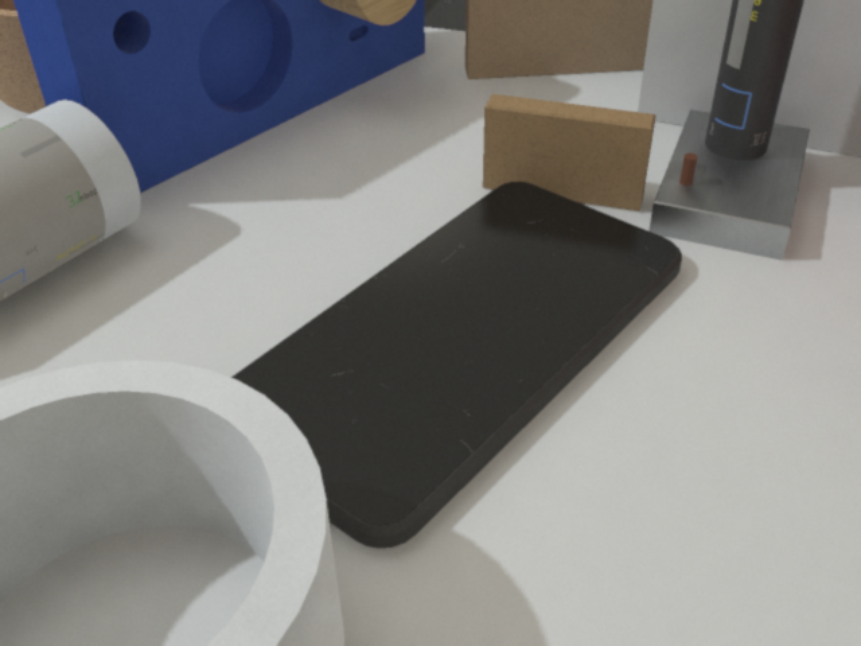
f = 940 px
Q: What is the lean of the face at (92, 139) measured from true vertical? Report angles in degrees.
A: 50 degrees
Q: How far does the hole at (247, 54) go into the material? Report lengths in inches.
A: 0.5in
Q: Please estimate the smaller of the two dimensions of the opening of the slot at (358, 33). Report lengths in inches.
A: 0.2in
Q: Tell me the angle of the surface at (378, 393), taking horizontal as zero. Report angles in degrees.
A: 0 degrees
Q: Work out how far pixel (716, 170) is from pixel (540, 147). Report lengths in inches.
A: 2.5in
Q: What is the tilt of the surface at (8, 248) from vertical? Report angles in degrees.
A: 7 degrees
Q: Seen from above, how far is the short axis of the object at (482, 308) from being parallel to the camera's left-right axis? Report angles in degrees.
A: 40 degrees
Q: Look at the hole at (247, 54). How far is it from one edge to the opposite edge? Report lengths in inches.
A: 1.8in
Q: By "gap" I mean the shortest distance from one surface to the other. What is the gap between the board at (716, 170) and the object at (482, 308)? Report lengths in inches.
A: 0.3in
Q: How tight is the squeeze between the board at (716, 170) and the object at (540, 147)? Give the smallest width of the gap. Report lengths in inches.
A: 0.2in
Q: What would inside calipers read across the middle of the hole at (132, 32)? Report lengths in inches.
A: 0.6in
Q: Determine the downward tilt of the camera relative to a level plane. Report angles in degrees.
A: 41 degrees
